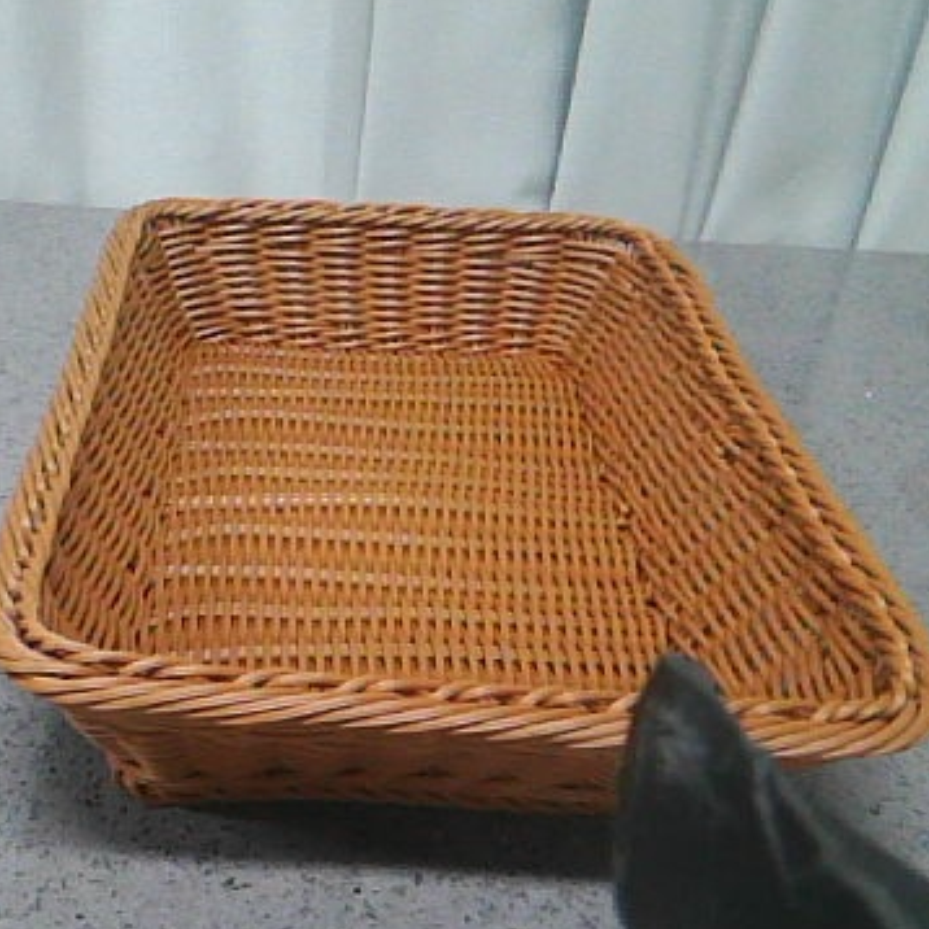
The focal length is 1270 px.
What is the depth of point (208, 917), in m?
0.323
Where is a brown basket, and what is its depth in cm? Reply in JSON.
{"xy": [382, 491], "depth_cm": 48.0}
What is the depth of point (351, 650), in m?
0.400
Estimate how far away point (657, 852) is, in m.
0.098
